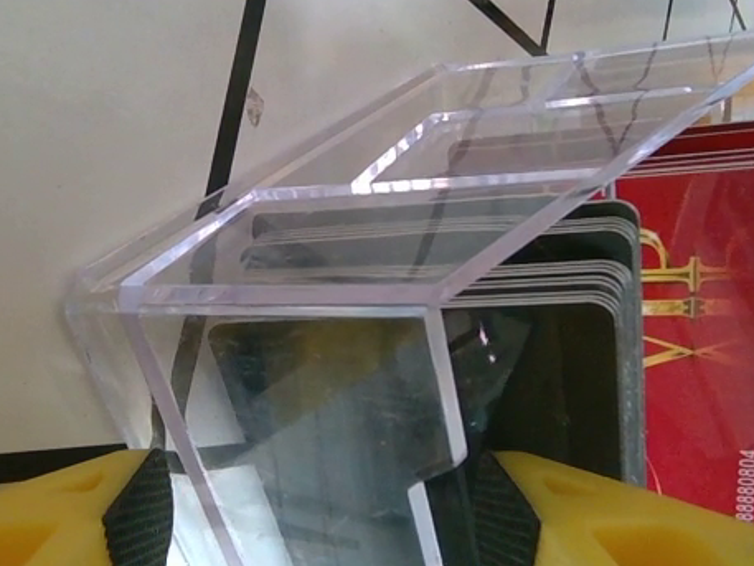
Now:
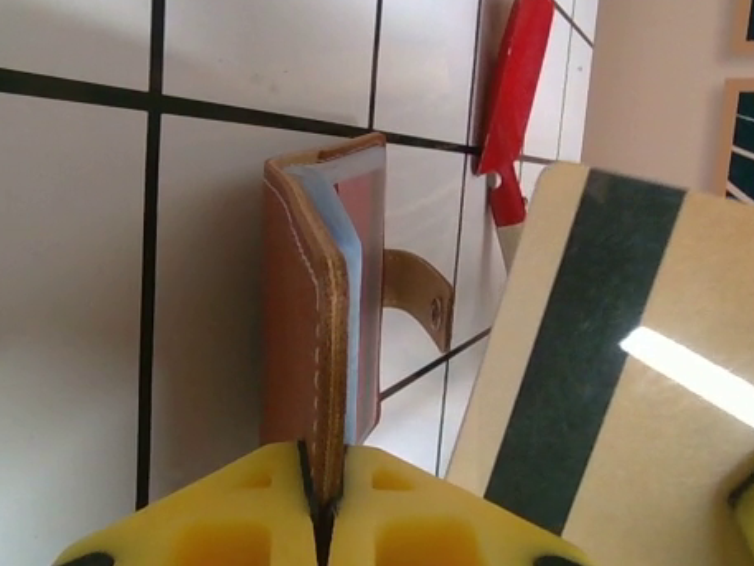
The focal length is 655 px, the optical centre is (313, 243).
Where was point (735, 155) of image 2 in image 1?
out of view
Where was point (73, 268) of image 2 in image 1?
out of view
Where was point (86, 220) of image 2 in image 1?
out of view
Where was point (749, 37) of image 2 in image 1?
out of view
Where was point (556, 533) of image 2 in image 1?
on the gripper
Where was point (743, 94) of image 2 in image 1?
out of view
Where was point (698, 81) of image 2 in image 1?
out of view
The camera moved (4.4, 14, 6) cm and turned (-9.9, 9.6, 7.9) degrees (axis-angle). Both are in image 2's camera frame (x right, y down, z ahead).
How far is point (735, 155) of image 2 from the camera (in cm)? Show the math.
Same point in image 1: out of view, so can't triangulate
Depth ≈ 53.9 cm
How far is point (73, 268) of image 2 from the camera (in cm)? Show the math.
Same point in image 1: out of view, so can't triangulate
Depth ≈ 12.5 cm
